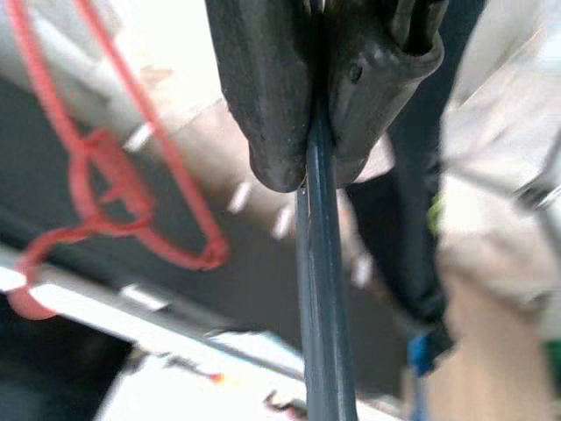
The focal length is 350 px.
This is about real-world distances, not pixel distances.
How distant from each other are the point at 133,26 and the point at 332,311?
1.04 m

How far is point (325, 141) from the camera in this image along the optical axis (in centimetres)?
7.1

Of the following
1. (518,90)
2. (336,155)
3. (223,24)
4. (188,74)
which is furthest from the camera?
(188,74)

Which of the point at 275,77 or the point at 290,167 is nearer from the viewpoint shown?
the point at 275,77

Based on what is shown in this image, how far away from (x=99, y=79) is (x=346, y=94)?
118.1 cm

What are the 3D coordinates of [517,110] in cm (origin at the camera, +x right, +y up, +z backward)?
(58.0, 25.7, -84.8)

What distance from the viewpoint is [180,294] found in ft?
2.86

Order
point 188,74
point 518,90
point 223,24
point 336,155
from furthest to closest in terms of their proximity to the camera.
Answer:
point 188,74
point 518,90
point 336,155
point 223,24

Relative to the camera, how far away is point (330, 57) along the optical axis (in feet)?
0.20

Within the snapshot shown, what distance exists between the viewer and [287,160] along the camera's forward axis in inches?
3.01

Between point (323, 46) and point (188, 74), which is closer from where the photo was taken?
point (323, 46)

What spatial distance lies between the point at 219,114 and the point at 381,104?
3.394 ft

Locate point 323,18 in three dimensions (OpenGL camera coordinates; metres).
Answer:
(0.008, 0.036, -0.063)

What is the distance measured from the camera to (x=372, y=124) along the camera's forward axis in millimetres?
67

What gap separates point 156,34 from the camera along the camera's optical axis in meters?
0.89

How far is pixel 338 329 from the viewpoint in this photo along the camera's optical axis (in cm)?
6.5

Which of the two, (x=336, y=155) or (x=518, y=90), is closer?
(x=336, y=155)

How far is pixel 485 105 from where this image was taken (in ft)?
2.80

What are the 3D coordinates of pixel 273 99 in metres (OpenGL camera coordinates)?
(-0.001, 0.020, -0.062)

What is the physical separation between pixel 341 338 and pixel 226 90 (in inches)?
2.01

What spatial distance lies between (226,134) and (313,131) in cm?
105.9

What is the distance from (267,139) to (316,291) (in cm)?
3.2

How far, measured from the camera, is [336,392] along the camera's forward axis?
0.204 feet
